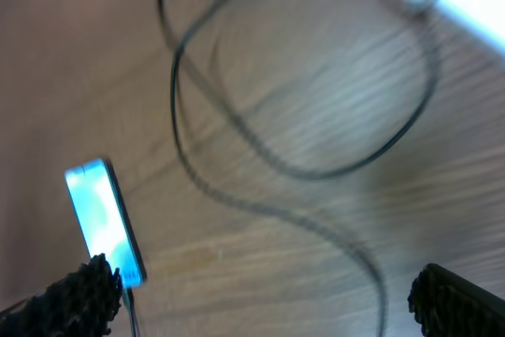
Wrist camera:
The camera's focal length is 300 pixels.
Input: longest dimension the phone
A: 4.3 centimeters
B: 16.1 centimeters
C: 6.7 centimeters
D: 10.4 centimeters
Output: B
